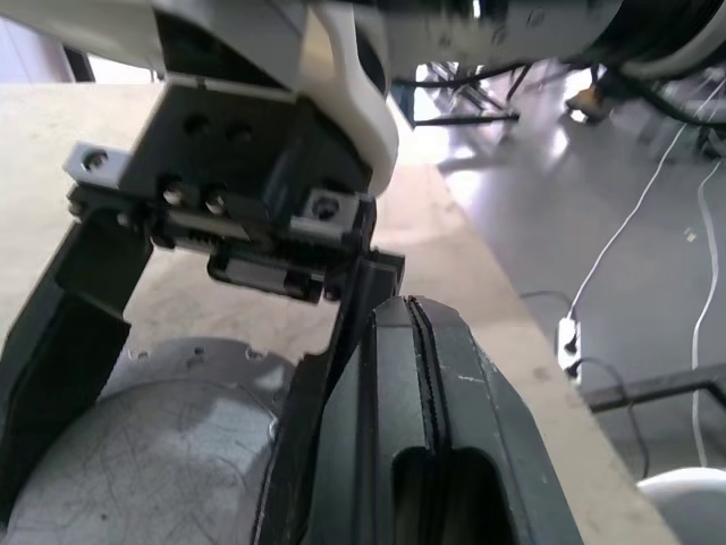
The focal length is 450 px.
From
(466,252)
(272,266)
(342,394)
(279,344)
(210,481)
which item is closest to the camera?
(342,394)

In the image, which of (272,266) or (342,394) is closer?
(342,394)

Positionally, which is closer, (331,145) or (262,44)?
(262,44)

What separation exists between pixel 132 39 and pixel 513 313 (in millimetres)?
174

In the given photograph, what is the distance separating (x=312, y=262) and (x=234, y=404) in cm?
4.0

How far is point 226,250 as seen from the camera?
0.116 m

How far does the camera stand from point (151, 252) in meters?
0.126

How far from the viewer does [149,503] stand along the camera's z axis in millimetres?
90

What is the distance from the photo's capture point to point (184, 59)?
0.292ft

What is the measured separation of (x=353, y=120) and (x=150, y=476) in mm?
91

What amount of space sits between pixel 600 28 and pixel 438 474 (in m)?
0.184

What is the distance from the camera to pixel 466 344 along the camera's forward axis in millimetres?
73

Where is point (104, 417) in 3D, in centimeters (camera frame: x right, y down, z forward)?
(-6.2, 3.3, 10.7)

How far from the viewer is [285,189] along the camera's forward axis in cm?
9.4

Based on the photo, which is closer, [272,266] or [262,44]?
[262,44]

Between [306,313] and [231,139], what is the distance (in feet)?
0.365

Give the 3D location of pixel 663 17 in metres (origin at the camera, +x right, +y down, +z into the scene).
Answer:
(0.107, -0.093, 0.155)

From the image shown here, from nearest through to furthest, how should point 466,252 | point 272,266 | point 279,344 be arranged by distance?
point 272,266
point 279,344
point 466,252

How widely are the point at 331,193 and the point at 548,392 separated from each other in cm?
12.0

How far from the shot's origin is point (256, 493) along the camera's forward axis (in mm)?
91

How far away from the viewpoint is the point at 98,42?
83mm

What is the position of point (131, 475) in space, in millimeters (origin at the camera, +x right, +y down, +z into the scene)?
(-50, 42, 95)

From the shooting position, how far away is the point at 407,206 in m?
0.265
